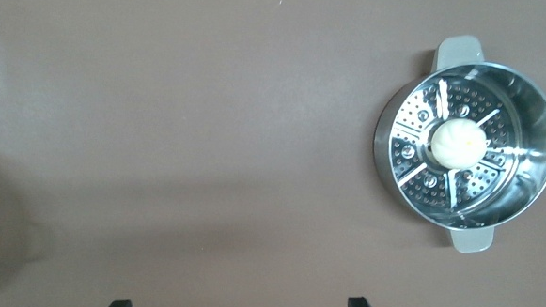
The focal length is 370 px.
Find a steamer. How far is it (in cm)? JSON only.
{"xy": [467, 156], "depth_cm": 54.0}
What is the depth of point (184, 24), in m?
0.57
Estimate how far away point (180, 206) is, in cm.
60.1
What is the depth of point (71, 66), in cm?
58.0
